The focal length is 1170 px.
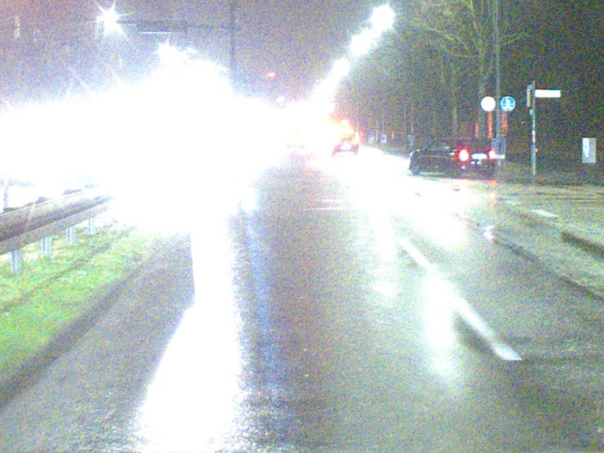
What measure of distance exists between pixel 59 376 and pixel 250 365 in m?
1.27

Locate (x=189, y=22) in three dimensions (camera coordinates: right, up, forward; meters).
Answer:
(-4.34, 7.50, 45.06)

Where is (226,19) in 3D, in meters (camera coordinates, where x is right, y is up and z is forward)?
(-2.73, 7.08, 41.72)

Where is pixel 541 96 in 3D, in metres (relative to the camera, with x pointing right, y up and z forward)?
(9.44, 4.89, 45.70)

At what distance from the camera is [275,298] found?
11425 mm

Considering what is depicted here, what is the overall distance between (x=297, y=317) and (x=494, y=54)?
43.7 metres

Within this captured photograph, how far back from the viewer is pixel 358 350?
8714mm

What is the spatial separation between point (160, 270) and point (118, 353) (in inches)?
200

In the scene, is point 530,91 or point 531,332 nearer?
point 531,332

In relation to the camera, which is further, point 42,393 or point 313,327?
point 313,327

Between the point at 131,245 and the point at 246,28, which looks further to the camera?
the point at 246,28

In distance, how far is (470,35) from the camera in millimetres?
57037

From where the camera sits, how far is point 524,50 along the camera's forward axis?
52.1 metres

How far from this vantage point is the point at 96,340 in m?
8.91

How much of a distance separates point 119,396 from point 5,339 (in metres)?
1.10

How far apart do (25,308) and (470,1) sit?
2006 inches

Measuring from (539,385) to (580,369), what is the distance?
671 millimetres

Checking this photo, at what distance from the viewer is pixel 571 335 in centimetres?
929

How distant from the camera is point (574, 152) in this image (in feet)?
202

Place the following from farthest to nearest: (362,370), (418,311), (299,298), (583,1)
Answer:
(583,1), (299,298), (418,311), (362,370)

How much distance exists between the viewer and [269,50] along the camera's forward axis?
41.7 meters

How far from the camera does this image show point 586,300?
36.7 ft

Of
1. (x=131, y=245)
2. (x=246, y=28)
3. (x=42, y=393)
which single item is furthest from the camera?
(x=246, y=28)
